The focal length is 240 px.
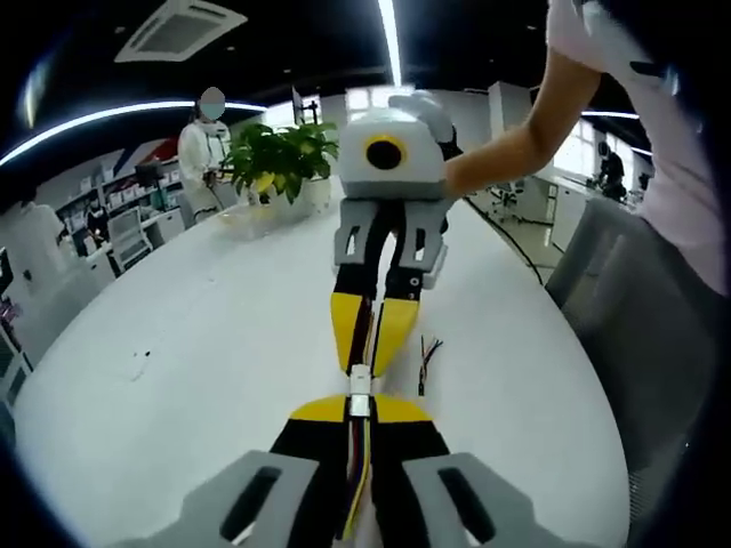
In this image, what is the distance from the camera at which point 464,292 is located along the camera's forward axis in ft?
1.06

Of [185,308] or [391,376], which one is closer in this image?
[391,376]

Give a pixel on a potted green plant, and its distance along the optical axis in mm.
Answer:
(280, 154), 552 mm

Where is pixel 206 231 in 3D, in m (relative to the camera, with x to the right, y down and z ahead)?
(-0.629, -0.208, 0.791)

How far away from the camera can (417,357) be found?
23.4cm

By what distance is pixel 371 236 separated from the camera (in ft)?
0.58

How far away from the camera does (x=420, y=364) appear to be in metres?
0.23

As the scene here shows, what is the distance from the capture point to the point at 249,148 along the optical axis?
21.41 inches

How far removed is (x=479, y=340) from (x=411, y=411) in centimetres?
19.1

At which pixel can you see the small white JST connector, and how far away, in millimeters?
[359, 383], 127 millimeters

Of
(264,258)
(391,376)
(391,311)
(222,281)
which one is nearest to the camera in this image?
(391,311)

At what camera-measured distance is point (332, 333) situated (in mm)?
275

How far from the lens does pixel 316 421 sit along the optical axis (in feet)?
0.26

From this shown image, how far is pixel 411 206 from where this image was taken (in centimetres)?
17.5

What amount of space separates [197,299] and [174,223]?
312.5 cm

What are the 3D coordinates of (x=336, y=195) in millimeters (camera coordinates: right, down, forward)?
(-120, -380, 989)

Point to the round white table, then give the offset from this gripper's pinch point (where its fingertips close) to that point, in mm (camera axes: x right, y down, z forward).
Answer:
[170,343], offset (-284, 38, 138)

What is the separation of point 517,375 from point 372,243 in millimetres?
192

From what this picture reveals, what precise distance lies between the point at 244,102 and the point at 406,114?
628.7 centimetres

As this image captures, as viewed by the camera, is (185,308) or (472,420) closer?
(472,420)
